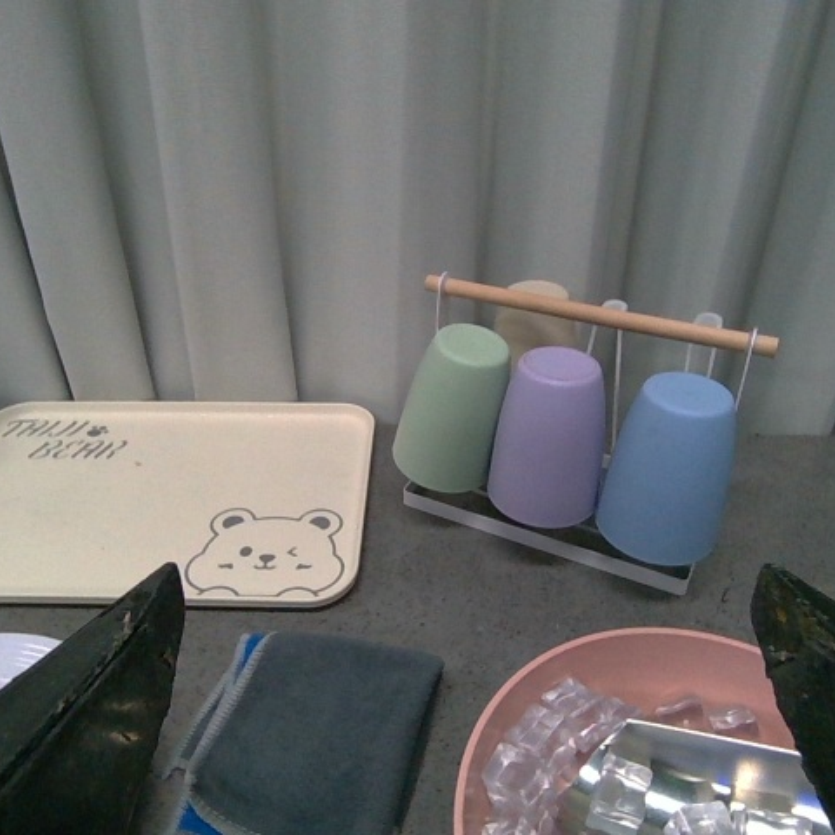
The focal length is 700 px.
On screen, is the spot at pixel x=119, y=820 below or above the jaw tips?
Below

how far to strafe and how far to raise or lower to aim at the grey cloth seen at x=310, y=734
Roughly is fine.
Left by 6 centimeters, down by 26 centimeters

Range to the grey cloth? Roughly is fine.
38 centimeters

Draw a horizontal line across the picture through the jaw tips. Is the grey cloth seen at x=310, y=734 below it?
Yes

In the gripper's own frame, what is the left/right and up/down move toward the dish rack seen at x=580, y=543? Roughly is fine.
Right by 12 centimeters, down by 26 centimeters

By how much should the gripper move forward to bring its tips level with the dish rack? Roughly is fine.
32 centimeters

